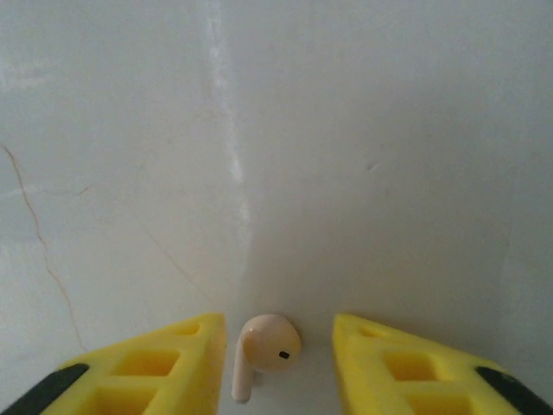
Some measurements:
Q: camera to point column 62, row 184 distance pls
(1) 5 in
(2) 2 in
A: 1
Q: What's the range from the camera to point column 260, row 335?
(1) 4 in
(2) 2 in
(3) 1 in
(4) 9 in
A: 1
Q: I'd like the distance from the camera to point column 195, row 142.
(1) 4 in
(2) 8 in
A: 1
